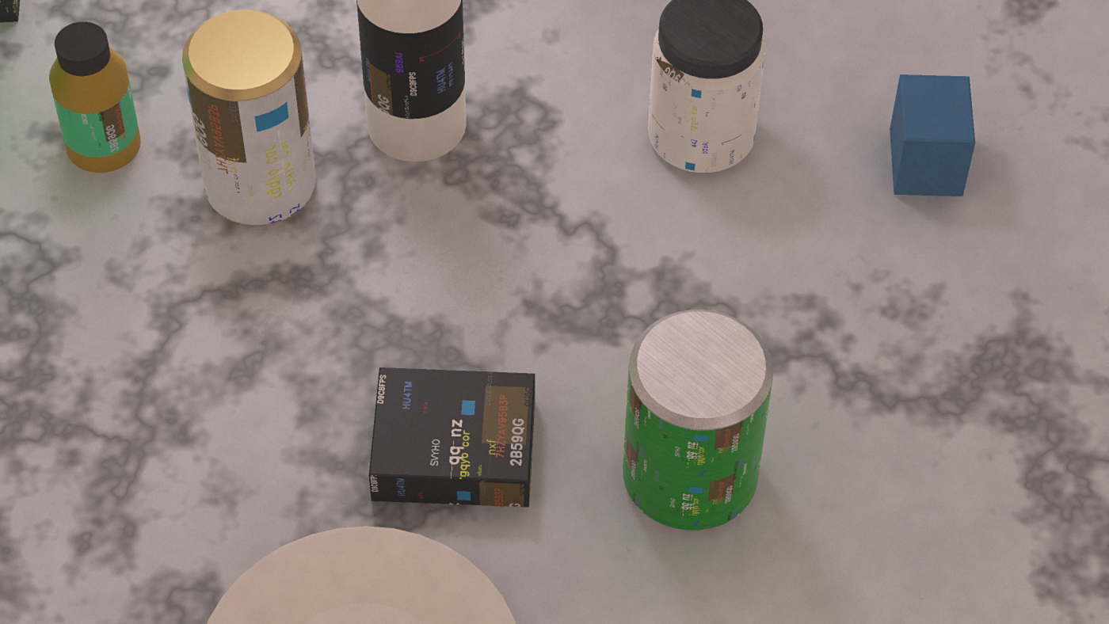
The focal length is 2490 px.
The depth of the box near column 452, row 437 is 1.3 m.
The depth of the jar near column 706, row 83 is 1.4 m.
The z-distance from the camera to the can near column 250, row 116 is 1.4 m.
Seen from the camera, the bottle near column 93, row 100 lies at a depth of 1.4 m.
